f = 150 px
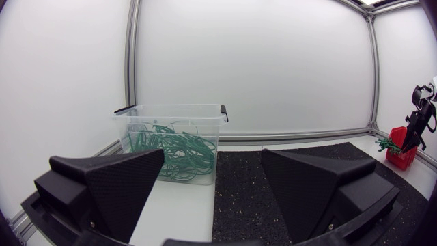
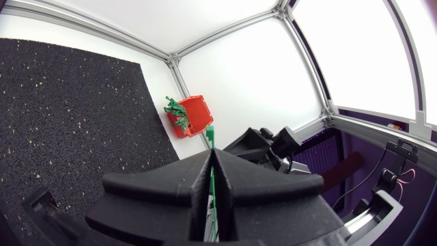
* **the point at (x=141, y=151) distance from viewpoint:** 36.4 cm
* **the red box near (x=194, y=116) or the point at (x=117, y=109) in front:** the point at (x=117, y=109)
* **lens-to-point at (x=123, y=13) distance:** 36.7 cm
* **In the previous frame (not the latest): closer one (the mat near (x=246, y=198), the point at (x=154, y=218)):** the point at (x=154, y=218)
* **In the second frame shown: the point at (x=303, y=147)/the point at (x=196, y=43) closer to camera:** the point at (x=196, y=43)
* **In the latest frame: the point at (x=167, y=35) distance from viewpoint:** 65.3 cm
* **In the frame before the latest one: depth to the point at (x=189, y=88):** 61.6 cm
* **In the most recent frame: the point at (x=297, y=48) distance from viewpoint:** 76.9 cm
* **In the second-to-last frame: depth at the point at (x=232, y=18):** 54.8 cm
